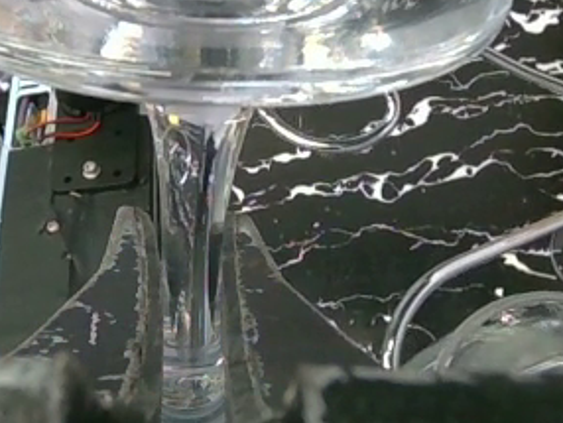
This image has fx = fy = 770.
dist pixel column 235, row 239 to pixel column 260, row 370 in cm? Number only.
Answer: 4.7
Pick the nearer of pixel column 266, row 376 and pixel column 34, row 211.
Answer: pixel column 266, row 376
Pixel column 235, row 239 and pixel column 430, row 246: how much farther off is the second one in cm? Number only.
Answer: 43.6
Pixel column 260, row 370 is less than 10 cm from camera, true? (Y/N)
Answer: Y
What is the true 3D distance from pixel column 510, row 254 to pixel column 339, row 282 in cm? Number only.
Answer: 12.0
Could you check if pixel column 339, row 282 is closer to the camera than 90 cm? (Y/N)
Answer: Y
